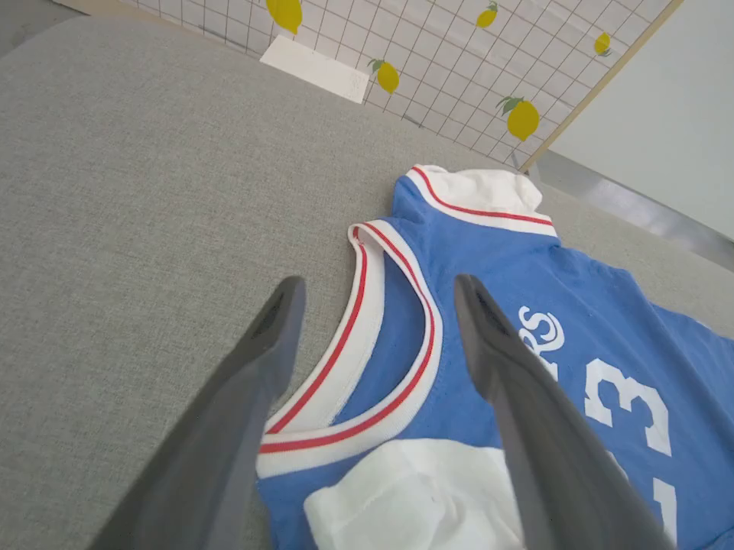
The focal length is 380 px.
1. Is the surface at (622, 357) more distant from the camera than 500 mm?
no
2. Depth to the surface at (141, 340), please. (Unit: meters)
That's 0.20 m.
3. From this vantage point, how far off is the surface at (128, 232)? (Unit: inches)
The surface at (128, 232) sits about 9 in away.
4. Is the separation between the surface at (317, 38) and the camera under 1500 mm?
yes
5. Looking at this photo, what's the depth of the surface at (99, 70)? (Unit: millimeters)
It's about 298 mm away.
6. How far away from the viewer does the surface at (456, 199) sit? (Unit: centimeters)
It's about 32 cm away.
